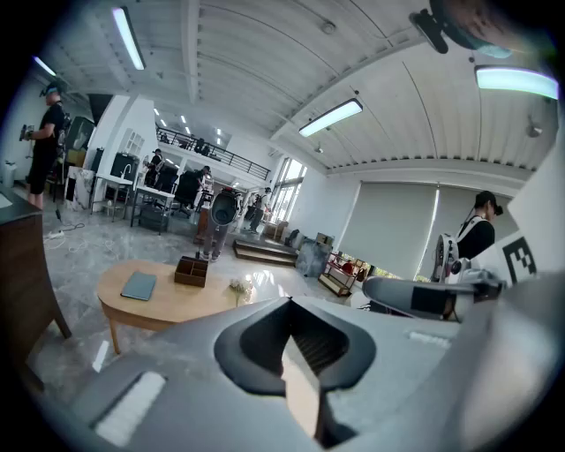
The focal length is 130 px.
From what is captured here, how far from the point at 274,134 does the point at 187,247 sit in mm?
2801

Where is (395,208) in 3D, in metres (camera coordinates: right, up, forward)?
(2.082, 0.386, 2.098)

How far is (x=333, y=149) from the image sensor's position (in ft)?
8.441

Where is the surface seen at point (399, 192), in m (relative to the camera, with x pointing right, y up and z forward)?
(2.201, 0.699, 2.063)

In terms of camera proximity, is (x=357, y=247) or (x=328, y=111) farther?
(x=357, y=247)

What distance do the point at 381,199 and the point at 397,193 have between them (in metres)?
0.341

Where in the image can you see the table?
(155, 304)

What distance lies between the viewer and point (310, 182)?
408.0 centimetres

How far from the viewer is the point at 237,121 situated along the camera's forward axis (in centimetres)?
228.4

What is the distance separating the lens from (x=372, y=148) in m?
2.021

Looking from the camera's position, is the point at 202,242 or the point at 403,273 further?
the point at 202,242

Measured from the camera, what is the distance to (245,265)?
2286mm

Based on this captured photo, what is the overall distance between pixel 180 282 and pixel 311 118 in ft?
9.132

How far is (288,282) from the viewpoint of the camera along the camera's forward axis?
87.11 inches

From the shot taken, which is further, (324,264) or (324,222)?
(324,222)

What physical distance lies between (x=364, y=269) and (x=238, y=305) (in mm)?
2345

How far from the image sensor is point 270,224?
4.297 meters

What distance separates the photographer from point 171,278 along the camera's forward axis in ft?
2.120
